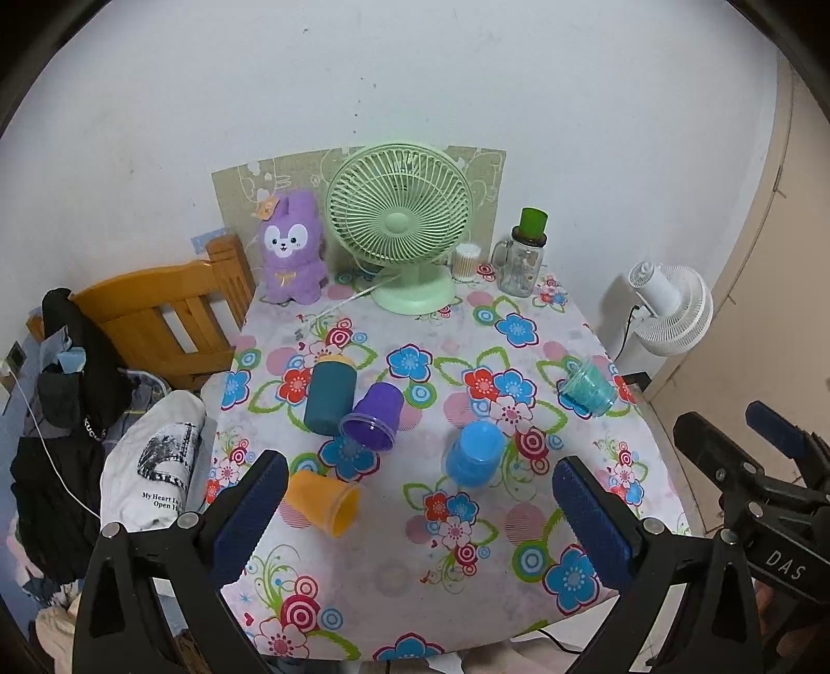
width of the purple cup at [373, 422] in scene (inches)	2.3
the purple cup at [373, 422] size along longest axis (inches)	3.7
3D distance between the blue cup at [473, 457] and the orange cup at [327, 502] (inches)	6.6
